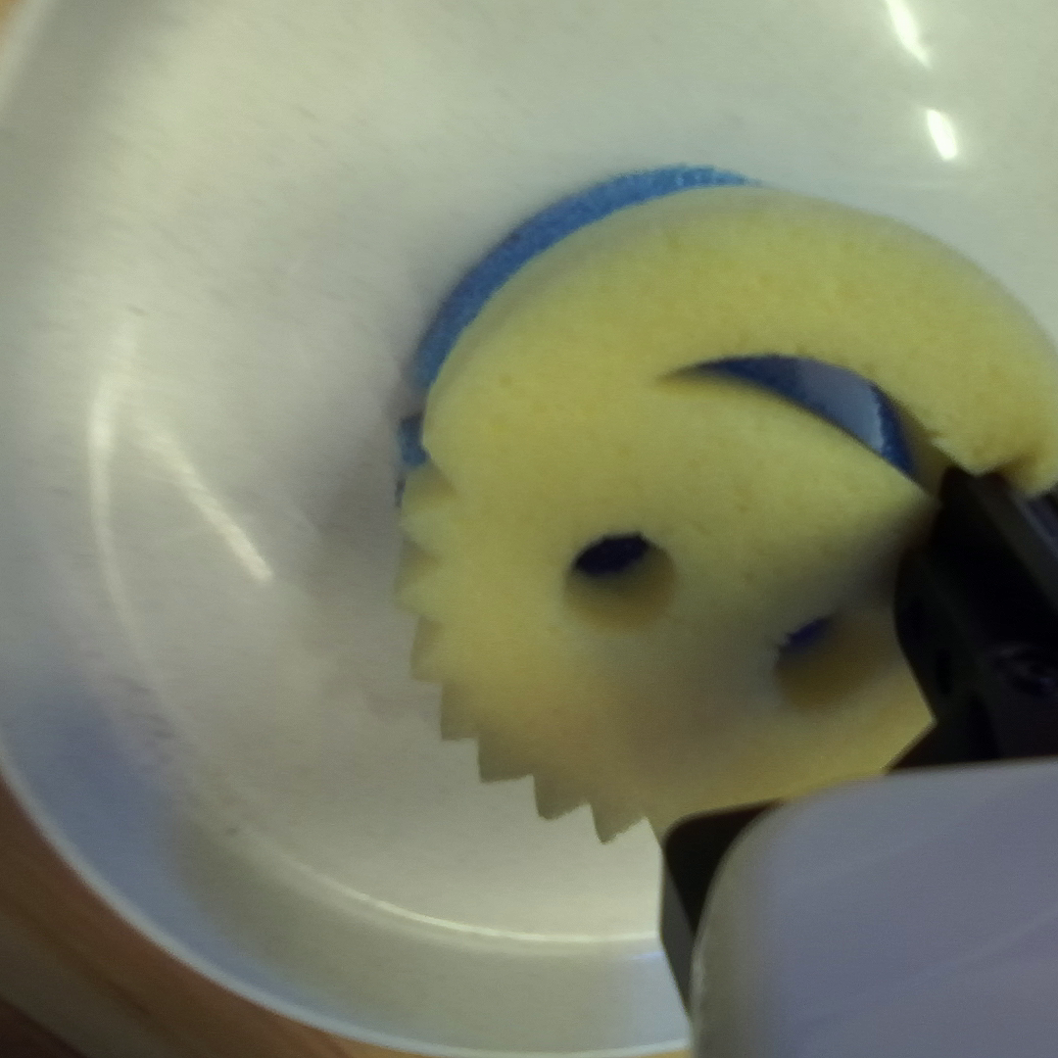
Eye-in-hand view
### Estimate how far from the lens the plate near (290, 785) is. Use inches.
7.3 in

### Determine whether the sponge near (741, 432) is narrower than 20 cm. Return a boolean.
true

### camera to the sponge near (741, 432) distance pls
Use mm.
138 mm

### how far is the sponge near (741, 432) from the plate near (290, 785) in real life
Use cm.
10.5 cm

